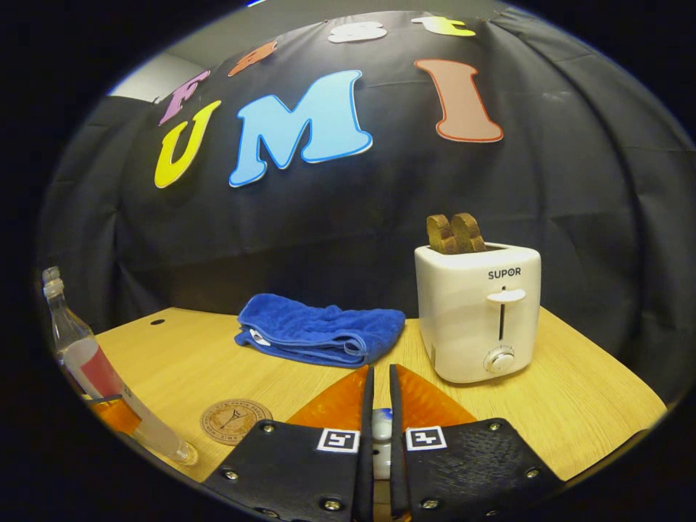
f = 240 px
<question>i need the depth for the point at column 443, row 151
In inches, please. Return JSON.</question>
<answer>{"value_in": 15.1}</answer>
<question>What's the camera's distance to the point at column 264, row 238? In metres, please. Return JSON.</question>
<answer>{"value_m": 0.485}</answer>
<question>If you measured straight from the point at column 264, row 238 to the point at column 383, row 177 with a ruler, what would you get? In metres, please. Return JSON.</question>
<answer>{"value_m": 0.289}</answer>
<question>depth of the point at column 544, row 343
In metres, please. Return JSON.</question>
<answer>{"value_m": 0.222}</answer>
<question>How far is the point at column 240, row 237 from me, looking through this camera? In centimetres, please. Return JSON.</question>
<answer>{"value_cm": 49.9}</answer>
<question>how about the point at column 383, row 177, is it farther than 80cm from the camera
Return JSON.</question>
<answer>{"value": false}</answer>
